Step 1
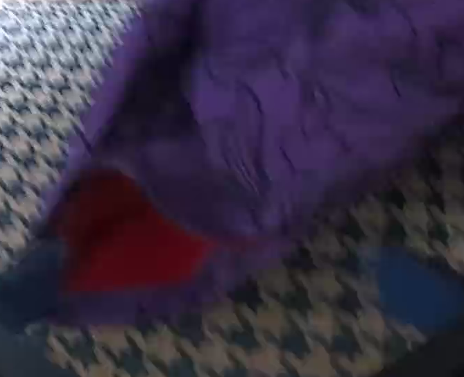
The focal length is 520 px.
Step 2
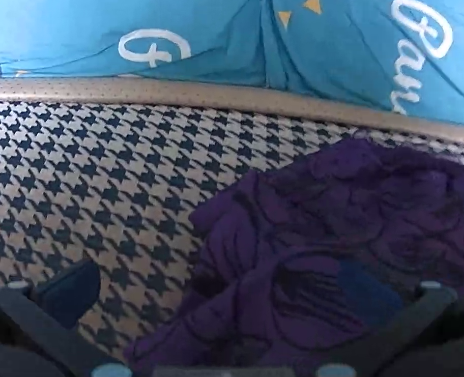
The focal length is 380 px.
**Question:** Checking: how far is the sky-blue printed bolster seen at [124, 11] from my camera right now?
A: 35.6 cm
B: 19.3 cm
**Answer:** A: 35.6 cm

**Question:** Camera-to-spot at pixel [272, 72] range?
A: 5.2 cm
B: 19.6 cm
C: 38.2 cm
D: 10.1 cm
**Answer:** C: 38.2 cm

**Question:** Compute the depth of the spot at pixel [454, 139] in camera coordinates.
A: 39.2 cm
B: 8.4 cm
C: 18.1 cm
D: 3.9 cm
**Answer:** A: 39.2 cm

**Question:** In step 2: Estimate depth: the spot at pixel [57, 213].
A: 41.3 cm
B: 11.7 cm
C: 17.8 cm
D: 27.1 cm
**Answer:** D: 27.1 cm

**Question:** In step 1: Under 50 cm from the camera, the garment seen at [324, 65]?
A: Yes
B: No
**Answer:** A: Yes

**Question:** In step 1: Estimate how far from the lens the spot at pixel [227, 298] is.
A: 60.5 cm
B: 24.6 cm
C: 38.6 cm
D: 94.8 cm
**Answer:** B: 24.6 cm

